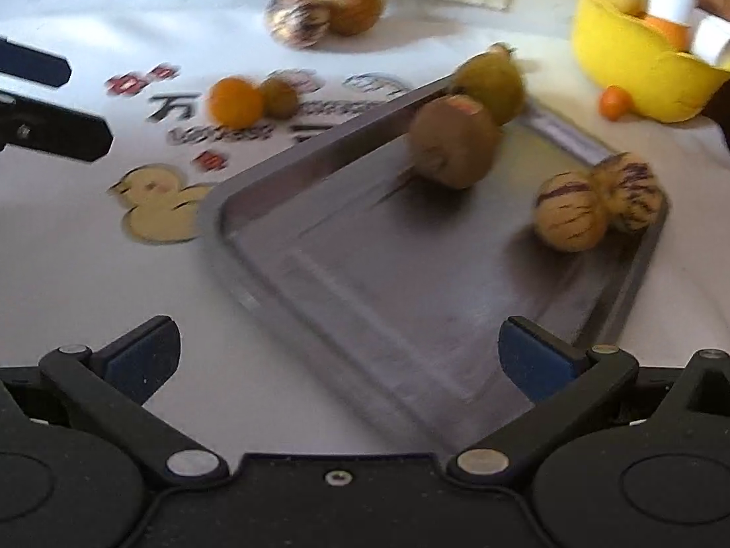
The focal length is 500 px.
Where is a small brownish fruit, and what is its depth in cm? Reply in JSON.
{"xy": [279, 95], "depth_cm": 31.0}
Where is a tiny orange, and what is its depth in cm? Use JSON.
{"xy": [615, 102], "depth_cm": 40.4}
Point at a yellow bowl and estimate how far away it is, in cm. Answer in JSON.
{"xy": [637, 75], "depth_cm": 39.7}
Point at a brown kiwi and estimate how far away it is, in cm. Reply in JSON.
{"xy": [456, 140], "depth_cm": 27.4}
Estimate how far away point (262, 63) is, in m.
0.376
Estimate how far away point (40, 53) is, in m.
0.229
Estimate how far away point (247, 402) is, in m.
0.186
